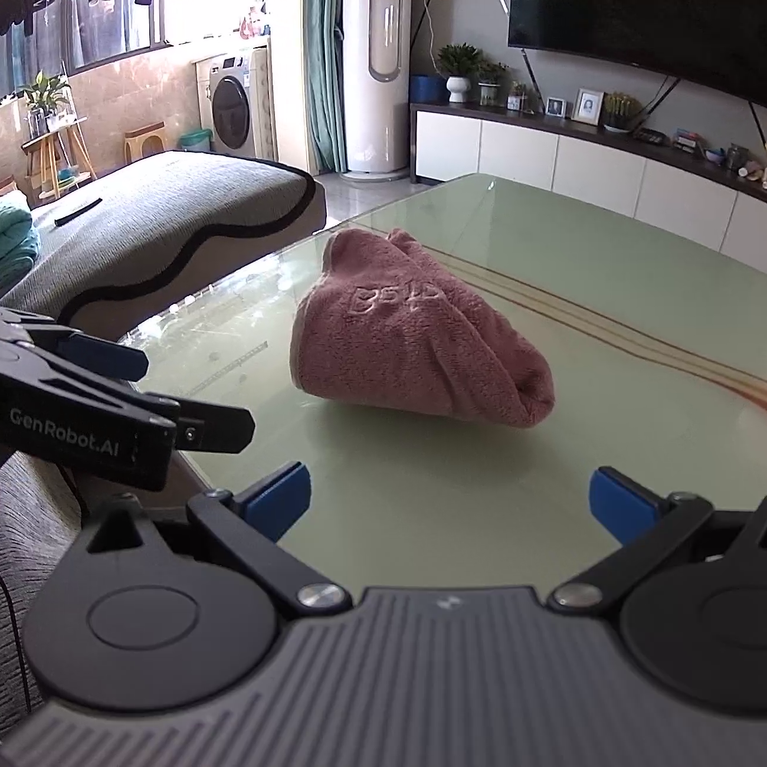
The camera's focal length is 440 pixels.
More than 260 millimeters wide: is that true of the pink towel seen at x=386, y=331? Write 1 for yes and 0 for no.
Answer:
0
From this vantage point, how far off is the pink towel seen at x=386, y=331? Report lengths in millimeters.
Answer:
about 277 millimeters
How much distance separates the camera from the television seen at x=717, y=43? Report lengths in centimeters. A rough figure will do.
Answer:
about 112 centimeters
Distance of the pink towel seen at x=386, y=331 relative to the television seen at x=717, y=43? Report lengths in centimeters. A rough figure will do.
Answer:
about 184 centimeters
